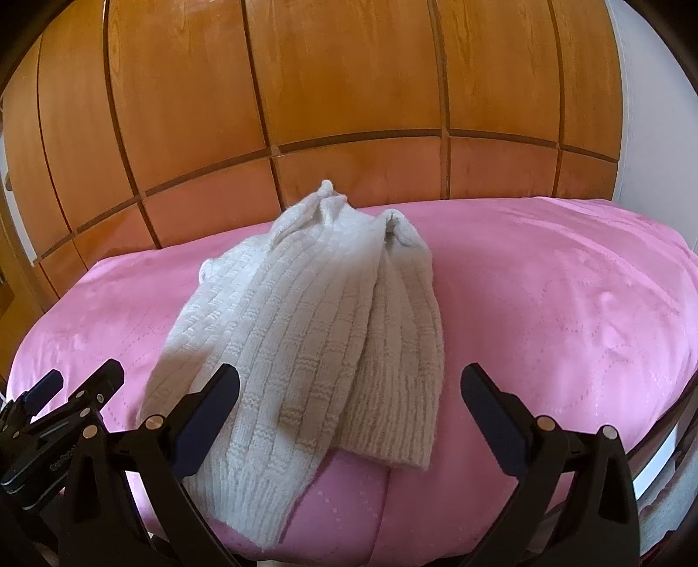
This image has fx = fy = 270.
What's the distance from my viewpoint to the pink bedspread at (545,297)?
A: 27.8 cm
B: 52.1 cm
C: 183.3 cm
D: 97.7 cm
A
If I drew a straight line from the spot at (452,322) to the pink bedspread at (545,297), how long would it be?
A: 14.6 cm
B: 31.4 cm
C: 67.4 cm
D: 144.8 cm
A
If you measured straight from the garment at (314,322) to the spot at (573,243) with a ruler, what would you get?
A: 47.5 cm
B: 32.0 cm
A
